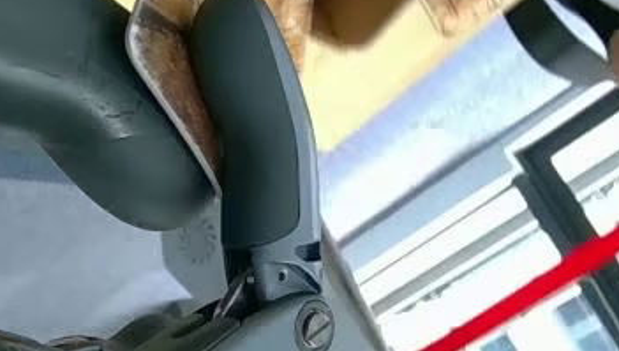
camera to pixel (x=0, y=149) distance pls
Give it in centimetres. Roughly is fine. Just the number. 180
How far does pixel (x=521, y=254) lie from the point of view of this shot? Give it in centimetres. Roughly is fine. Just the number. 391
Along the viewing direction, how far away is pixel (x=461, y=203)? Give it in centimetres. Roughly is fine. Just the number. 372
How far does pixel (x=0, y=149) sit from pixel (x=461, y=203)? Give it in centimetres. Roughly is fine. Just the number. 243
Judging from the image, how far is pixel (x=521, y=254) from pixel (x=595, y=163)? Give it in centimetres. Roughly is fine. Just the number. 57
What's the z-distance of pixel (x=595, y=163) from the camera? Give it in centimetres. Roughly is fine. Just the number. 378
